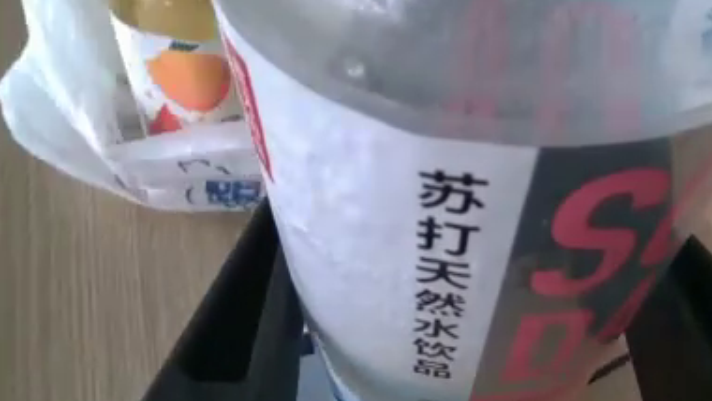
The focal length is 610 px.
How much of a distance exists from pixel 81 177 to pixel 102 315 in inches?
3.21

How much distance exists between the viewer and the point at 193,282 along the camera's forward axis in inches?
14.63

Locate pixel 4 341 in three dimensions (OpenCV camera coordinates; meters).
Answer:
(-0.188, 0.076, 0.339)

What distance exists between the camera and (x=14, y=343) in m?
0.339

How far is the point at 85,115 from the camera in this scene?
33.5 centimetres

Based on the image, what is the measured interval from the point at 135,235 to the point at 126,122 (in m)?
0.073

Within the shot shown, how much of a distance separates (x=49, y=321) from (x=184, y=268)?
76 millimetres

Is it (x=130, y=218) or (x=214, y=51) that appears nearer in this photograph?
(x=214, y=51)

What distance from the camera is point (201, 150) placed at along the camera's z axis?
337 mm

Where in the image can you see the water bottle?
(551, 171)

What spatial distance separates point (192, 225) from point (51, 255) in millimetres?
80

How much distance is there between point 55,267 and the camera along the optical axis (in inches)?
14.43

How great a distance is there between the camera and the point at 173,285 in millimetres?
368

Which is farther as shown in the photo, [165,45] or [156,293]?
[156,293]

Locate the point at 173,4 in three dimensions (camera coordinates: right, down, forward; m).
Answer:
(-0.084, -0.091, 0.295)

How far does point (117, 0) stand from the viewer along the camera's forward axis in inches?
11.92

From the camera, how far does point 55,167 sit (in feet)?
1.322
